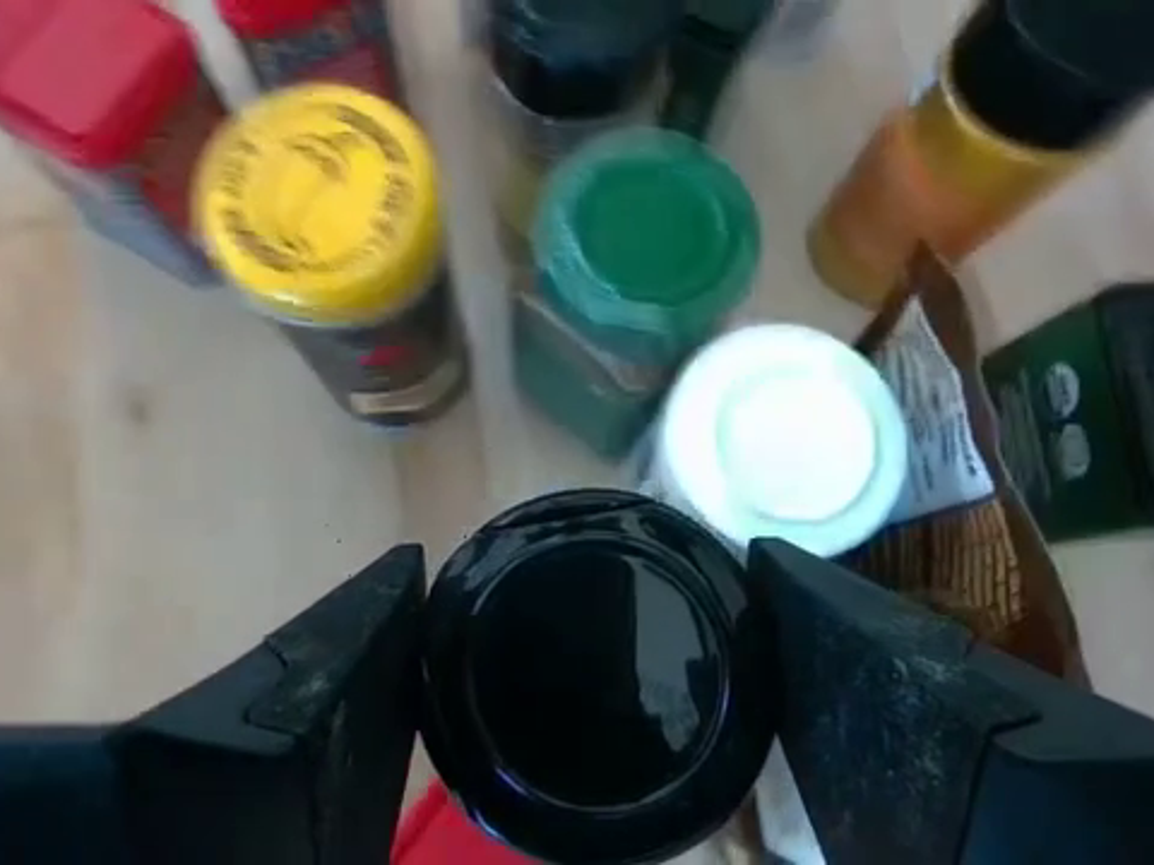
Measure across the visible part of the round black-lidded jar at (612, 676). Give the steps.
Physical span ≈ 4.2 cm
Endpoints: (421, 676), (772, 676)
Span in pixels = 772 − 421 = 351 px
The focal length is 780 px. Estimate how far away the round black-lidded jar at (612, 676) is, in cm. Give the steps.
Depth = focal length × physical span / span in pixels = 780 × 4.2 / 351 = 9.3 cm
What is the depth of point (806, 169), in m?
0.281
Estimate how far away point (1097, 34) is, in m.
0.164
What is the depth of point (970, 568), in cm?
15.2
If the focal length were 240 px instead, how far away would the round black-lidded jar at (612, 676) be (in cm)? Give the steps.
Depth = focal length × physical span / span in pixels = 240 × 4.2 / 351 = 2.9 cm
